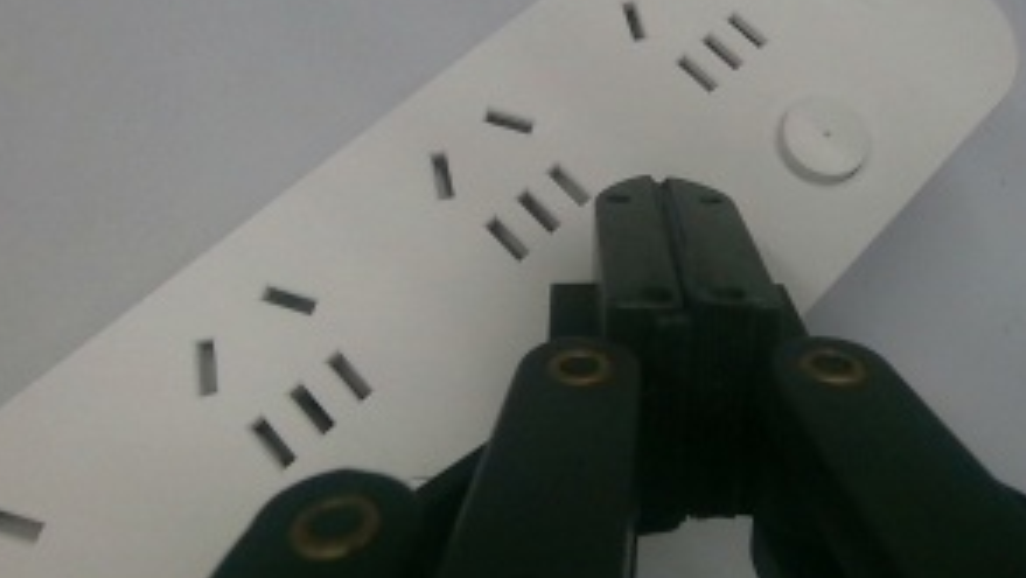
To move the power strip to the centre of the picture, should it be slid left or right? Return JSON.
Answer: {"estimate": "left"}
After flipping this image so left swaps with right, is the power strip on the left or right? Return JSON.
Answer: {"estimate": "left"}
